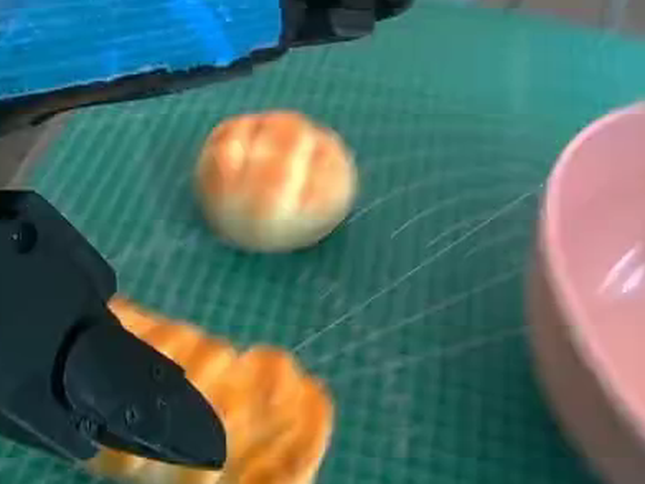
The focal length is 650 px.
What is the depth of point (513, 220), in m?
0.350
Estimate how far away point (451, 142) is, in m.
0.384
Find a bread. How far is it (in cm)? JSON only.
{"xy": [276, 174], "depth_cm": 29.7}
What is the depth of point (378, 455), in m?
0.263
